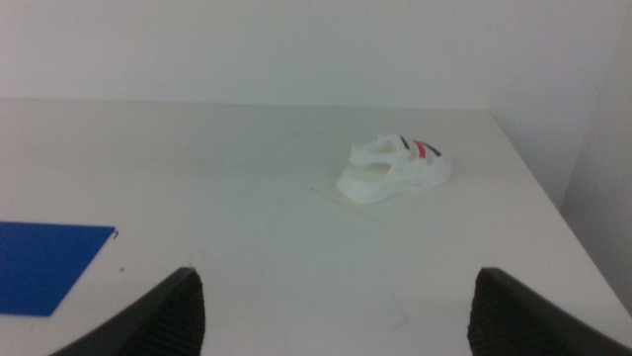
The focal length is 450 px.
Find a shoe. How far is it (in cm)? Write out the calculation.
Location: (394, 169)
Opposite edges: (338, 179), (439, 152)
Apparent size = √((439 − 338)² + (179 − 152)²) = 105 px
Physical size ≈ 10.7 cm
Distance from the camera = focal length × physical size ÷ apparent size = 450 × 10.7 ÷ 105 = 45.9 cm
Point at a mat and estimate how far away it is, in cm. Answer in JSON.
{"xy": [44, 264], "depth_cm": 35.1}
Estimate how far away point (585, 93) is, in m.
0.62
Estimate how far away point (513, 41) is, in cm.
58.8
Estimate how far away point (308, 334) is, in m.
0.29
